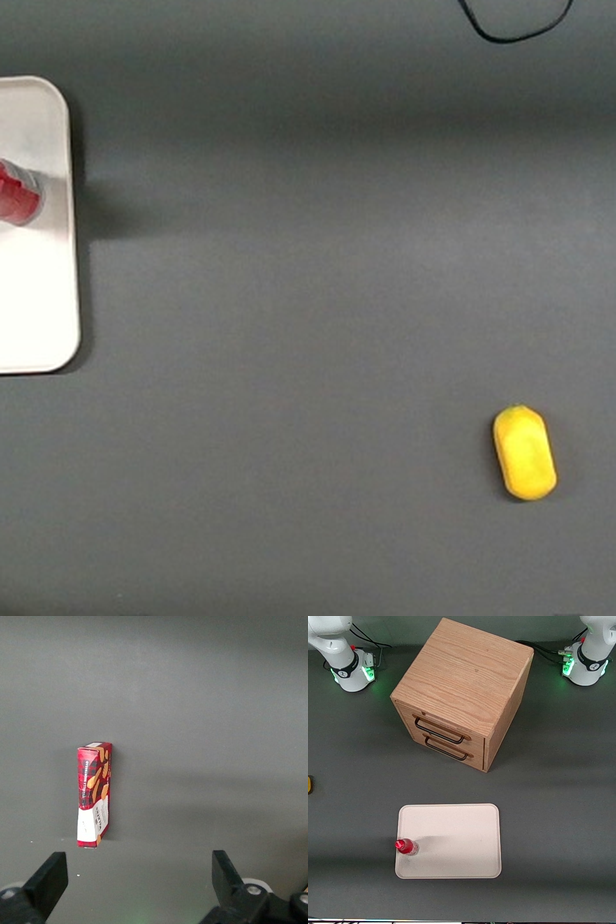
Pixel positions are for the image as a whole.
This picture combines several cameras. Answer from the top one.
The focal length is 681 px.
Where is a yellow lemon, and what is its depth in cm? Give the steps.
Pixel: (525, 453)
Edge pixels: (513, 405), (534, 501)
Size in the image = √((534 - 513)² + (501 - 405)²) = 98 px
Actual size ≈ 8.5 cm
Depth = focal length × actual size / size in the image = 681 × 8.5 / 98 = 59.1 cm
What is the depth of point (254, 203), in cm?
61.6
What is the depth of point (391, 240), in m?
0.61
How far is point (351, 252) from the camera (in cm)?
61.5
